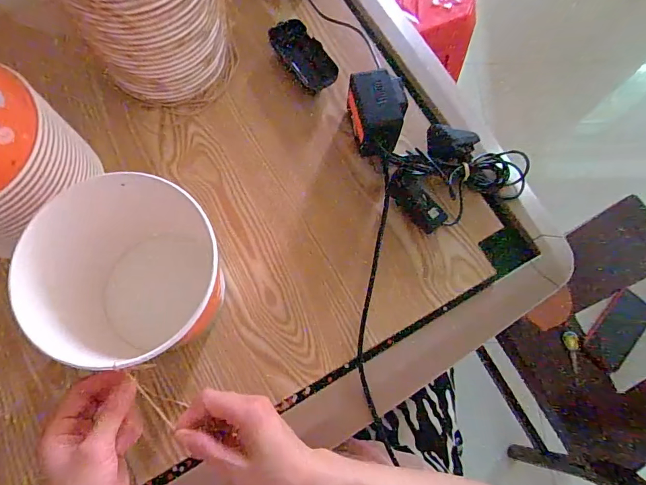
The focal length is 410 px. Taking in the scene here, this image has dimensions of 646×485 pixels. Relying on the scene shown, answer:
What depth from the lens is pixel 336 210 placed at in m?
0.50

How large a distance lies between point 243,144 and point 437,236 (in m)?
0.27

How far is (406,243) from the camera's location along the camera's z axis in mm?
485

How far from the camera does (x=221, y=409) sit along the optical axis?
1.084 ft

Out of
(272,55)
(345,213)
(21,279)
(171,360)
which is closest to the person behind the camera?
(21,279)

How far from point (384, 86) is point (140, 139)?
1.003ft

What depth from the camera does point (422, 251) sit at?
48.6 cm

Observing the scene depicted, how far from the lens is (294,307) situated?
465mm

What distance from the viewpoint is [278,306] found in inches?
18.31

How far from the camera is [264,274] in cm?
47.4

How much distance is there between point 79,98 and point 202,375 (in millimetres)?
373

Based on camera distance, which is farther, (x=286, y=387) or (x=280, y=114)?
(x=280, y=114)

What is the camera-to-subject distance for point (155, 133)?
20.19 inches

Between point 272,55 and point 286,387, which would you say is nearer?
point 286,387

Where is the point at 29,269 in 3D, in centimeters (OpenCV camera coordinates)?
(-24.2, 2.2, 33.6)

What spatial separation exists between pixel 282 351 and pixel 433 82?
0.43m

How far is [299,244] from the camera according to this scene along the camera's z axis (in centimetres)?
48.6

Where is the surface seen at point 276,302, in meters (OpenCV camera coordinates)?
(-0.054, 0.068, 0.466)

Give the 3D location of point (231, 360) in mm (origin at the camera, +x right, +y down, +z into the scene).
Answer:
(-100, 129, 446)

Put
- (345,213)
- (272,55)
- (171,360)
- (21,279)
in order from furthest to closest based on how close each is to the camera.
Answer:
(272,55), (345,213), (171,360), (21,279)

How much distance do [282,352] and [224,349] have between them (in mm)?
63

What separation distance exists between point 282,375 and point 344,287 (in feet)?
0.39

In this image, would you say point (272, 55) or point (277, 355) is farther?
point (272, 55)
